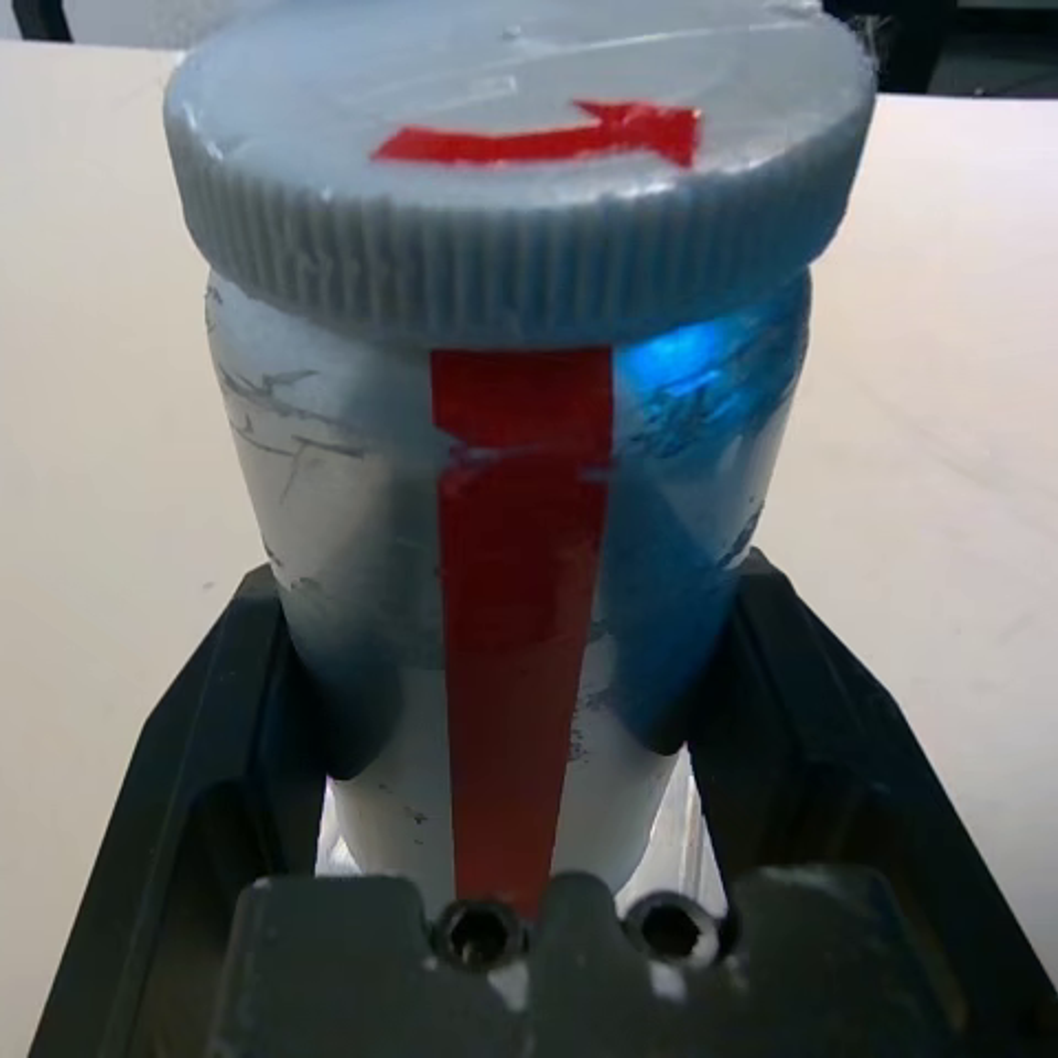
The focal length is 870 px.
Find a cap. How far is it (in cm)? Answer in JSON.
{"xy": [521, 157], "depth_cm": 5.3}
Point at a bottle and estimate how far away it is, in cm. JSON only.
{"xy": [512, 439], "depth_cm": 6.0}
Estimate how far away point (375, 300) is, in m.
0.055
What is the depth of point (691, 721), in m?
0.100
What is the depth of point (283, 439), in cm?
6.8
